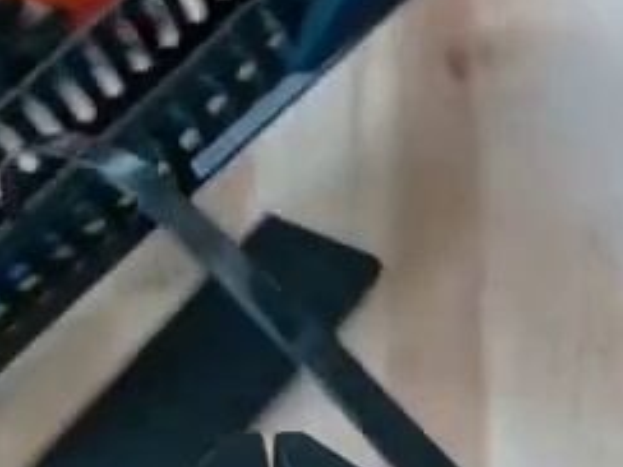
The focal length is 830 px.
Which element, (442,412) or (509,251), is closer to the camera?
(442,412)

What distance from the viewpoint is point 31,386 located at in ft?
0.932

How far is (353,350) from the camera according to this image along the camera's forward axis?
0.860ft

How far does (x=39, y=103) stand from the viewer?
0.267 metres

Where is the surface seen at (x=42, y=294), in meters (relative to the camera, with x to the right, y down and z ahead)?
(-0.092, 0.021, 0.274)

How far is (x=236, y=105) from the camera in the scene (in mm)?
292

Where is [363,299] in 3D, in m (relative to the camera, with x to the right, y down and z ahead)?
(0.016, 0.022, 0.275)

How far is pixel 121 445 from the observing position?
9.98 inches

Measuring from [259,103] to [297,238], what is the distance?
0.162ft

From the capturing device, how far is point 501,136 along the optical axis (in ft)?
1.021

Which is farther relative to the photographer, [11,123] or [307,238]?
[307,238]

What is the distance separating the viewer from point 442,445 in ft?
0.763

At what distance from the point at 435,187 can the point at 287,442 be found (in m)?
0.211

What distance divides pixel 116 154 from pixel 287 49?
0.226 ft

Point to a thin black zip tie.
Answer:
(307, 348)

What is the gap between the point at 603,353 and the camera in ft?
0.793

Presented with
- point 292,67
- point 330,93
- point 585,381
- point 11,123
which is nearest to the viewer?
point 585,381

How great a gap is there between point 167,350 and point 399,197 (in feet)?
0.322
